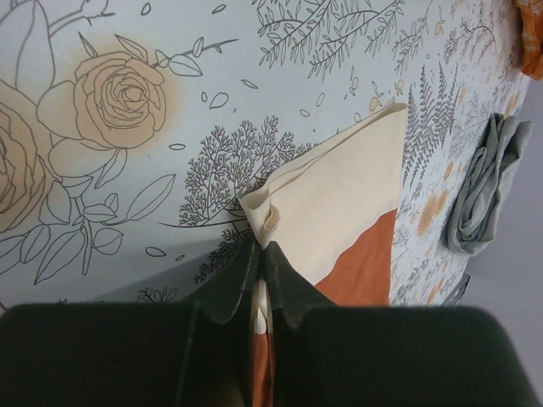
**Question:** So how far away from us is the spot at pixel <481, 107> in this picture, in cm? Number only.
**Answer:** 37.2

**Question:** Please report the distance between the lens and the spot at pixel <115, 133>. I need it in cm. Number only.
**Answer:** 9.3

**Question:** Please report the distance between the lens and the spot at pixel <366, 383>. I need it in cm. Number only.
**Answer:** 2.9

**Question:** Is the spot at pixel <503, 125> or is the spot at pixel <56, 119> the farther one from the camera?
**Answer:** spot at pixel <503, 125>

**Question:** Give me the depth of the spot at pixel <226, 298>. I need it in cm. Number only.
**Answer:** 8.2

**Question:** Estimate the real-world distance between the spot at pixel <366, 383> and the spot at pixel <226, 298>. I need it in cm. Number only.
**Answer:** 5.6

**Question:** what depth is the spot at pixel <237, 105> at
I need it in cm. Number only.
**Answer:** 12.2

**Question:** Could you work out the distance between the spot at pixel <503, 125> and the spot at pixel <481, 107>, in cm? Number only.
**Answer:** 6.1

